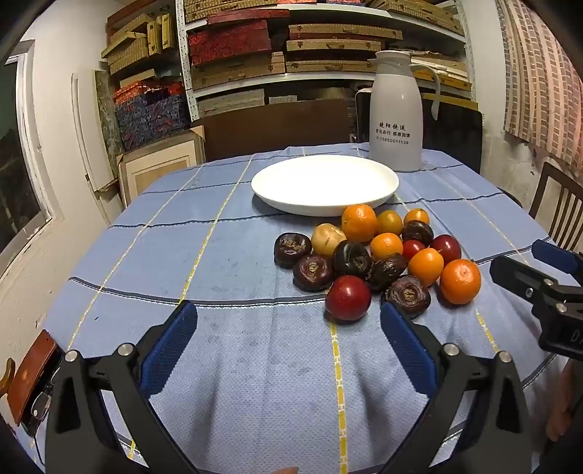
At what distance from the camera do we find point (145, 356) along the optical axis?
6.2 cm

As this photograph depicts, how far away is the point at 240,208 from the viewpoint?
1.242 feet

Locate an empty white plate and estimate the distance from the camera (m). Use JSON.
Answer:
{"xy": [324, 184], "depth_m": 0.412}

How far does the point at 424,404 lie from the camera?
0.11 m

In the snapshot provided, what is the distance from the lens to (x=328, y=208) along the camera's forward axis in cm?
28.1

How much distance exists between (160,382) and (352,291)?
0.483 feet

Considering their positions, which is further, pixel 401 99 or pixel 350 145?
pixel 350 145

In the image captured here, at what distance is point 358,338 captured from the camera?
6.64 inches

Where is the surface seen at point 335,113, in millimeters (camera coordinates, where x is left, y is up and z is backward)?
(-264, 707, -1097)

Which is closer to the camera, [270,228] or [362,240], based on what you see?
[362,240]

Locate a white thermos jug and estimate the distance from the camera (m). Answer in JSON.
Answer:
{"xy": [396, 109], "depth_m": 0.391}

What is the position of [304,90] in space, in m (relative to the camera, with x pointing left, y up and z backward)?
(-0.092, 0.873, -1.100)

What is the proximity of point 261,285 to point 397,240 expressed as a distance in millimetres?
151

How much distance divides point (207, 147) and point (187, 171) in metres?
0.61

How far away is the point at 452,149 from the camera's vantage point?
117.7 centimetres

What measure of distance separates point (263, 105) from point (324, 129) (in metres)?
0.37

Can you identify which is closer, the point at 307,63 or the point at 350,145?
the point at 350,145

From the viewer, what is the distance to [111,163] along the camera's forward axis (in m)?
1.08

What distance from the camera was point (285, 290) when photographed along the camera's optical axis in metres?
0.22
